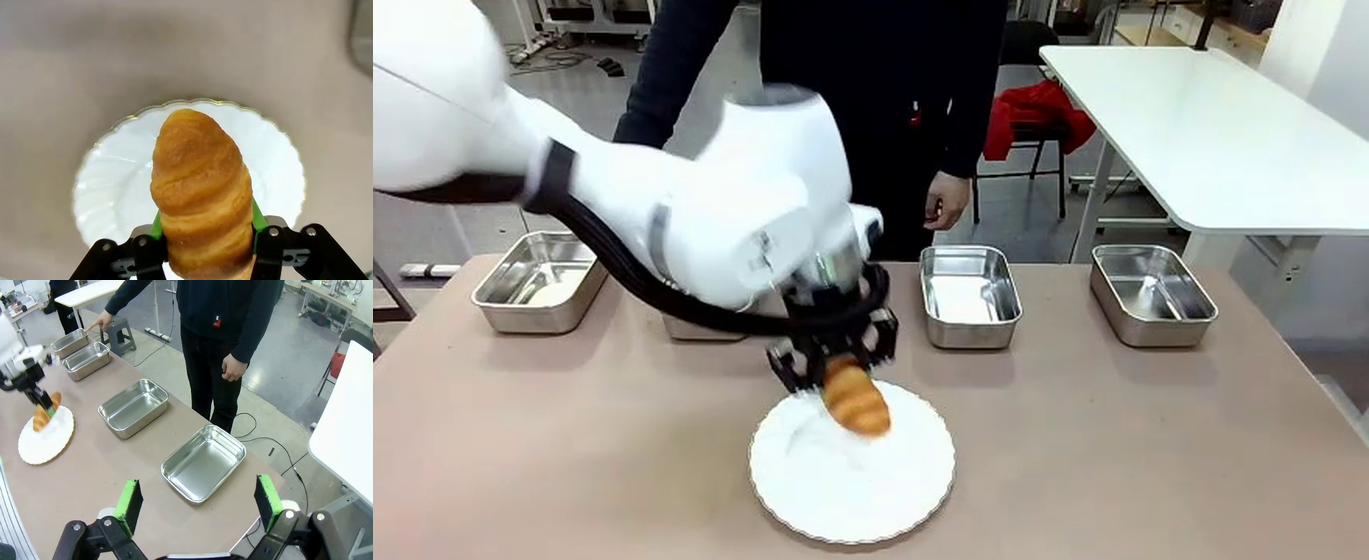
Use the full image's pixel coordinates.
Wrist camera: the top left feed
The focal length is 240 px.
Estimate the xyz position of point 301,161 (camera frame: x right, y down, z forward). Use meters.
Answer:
(0.114, 0.021, 0.215)

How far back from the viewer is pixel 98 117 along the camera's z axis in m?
0.17

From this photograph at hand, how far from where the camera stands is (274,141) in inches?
7.28

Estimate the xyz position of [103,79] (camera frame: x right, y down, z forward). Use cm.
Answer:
(-6.0, -4.3, 16.0)

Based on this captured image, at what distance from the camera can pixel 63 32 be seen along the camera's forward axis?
0.14m

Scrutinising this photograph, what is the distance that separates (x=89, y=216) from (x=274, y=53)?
212mm

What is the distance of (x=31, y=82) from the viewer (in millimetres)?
151

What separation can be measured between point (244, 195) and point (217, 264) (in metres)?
0.04

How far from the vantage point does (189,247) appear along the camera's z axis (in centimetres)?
10.0

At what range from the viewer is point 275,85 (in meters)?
0.18

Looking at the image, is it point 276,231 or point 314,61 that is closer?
point 276,231

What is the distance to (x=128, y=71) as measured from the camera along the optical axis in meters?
0.16

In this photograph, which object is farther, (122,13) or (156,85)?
(156,85)

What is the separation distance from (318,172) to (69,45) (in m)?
0.26

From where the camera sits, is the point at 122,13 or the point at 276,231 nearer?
the point at 276,231

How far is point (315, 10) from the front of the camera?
6.07 inches

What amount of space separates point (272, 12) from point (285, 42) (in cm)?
2.6
